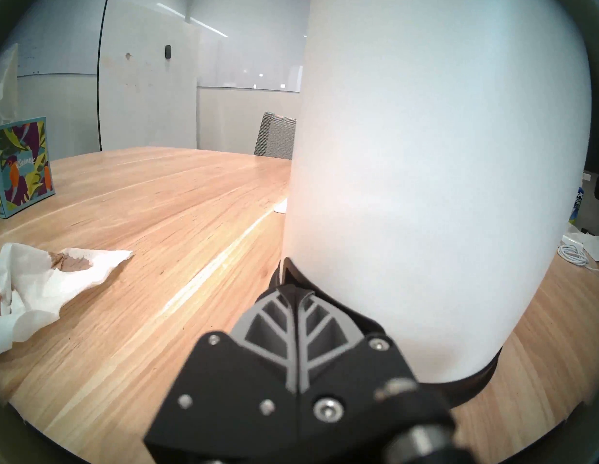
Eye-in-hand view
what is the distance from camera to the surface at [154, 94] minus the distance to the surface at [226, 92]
-63 cm
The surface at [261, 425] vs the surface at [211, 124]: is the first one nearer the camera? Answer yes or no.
yes
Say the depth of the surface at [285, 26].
214 cm
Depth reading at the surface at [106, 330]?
13 cm
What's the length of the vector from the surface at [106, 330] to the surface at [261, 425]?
14 cm
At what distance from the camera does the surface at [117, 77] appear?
149 cm
